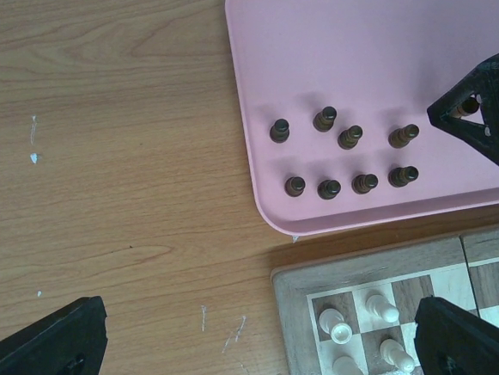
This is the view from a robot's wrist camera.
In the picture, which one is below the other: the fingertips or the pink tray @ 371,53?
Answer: The fingertips
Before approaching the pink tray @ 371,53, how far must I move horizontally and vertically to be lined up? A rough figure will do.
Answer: Right: 9 cm and up: 6 cm
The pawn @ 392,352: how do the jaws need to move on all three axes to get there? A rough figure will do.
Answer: Right: 9 cm, down: 12 cm and forward: 9 cm
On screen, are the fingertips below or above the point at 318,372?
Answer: Above
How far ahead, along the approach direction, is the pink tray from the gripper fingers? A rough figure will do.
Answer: 23 cm
